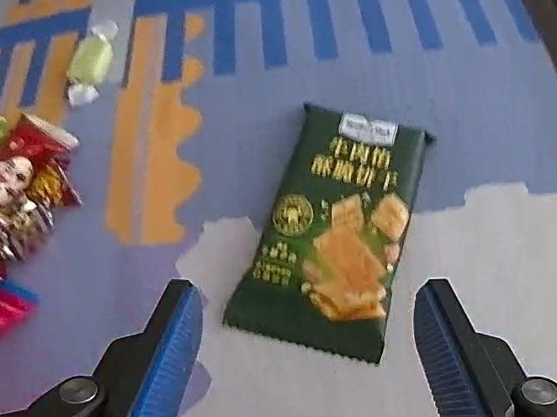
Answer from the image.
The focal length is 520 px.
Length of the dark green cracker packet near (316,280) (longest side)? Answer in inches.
3.3
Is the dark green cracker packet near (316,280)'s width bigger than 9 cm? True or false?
False
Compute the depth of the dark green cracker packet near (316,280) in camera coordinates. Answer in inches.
6.5
